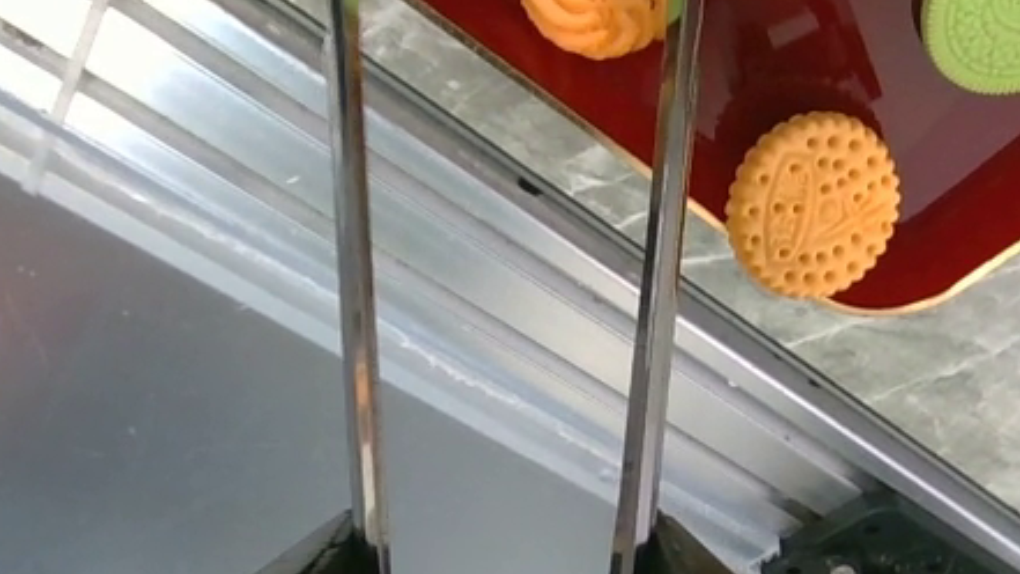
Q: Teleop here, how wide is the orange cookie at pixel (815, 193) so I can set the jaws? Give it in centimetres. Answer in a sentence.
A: The orange cookie at pixel (815, 193) is roughly 4.7 cm across.
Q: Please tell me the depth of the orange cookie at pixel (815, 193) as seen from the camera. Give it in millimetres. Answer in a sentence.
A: Looking through the camera, the orange cookie at pixel (815, 193) is about 236 mm away.
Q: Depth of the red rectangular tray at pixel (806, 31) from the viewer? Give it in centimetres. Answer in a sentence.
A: The red rectangular tray at pixel (806, 31) is at a depth of 22.3 cm.
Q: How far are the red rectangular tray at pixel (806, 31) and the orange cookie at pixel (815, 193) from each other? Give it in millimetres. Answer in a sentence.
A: A straight line from the red rectangular tray at pixel (806, 31) to the orange cookie at pixel (815, 193) would be 40 mm long.
